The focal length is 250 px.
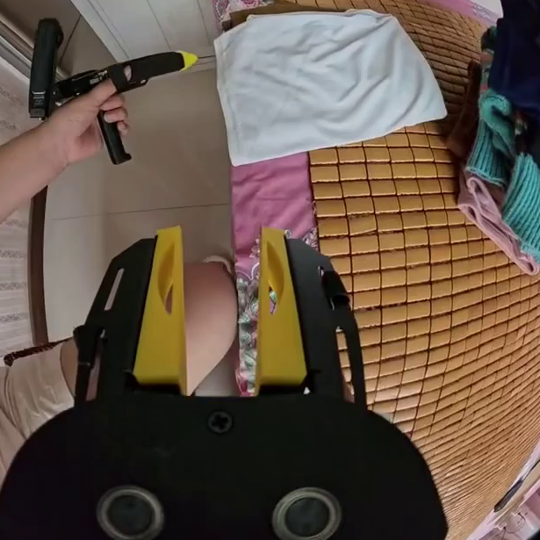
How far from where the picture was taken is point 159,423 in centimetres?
4.6

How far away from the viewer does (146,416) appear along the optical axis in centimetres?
4.6

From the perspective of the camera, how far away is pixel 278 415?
52mm

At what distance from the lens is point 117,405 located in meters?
0.046

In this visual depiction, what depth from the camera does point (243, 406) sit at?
5.3 centimetres

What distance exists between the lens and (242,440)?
47 mm
